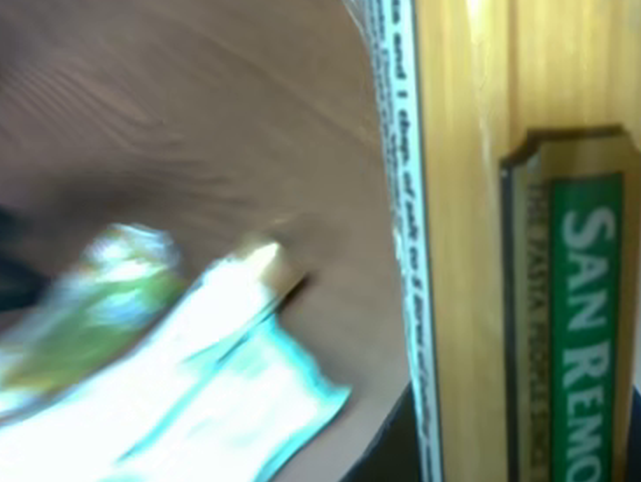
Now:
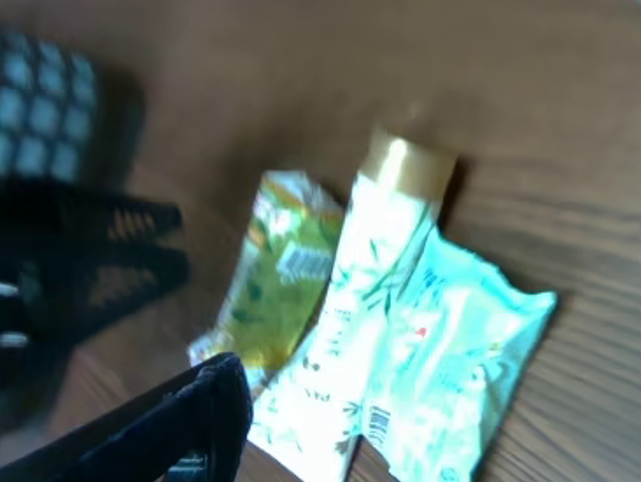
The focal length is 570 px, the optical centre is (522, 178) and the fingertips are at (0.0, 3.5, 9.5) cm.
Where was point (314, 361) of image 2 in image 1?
[89, 408]
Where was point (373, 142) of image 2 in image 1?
[246, 239]
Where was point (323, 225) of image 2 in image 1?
[163, 287]
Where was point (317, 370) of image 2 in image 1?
[91, 417]
